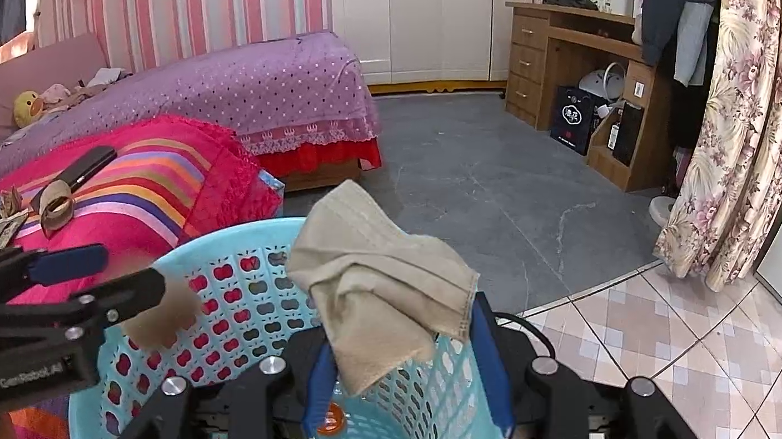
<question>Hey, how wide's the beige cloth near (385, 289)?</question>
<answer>0.049 meters</answer>
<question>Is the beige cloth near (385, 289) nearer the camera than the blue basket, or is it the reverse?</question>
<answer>the beige cloth</answer>
